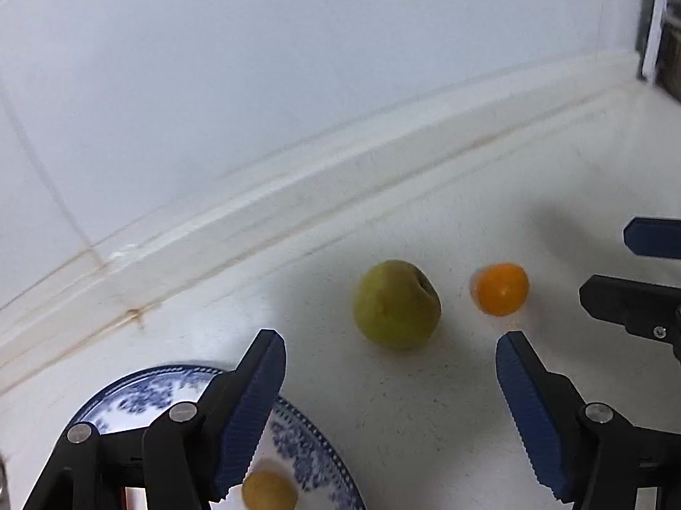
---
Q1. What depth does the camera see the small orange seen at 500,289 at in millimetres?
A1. 217 mm

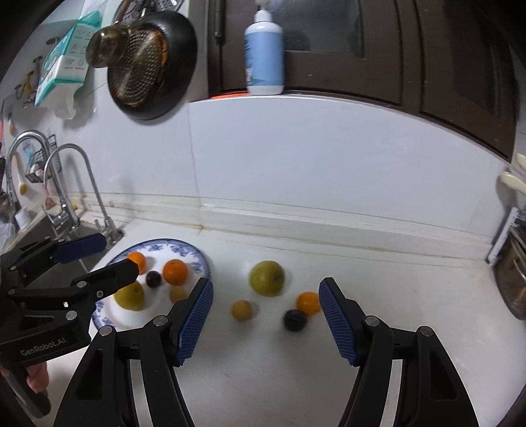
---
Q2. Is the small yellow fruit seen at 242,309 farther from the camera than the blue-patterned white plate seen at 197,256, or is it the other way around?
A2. the blue-patterned white plate

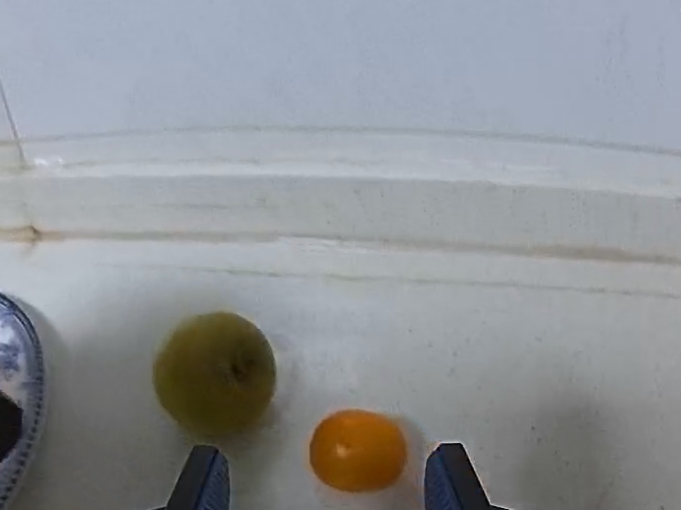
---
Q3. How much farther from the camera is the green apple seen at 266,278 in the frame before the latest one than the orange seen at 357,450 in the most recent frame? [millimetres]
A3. 40 mm

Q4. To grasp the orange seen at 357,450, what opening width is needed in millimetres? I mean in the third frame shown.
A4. 37 mm

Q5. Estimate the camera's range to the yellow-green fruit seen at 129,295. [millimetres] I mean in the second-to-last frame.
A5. 216 mm

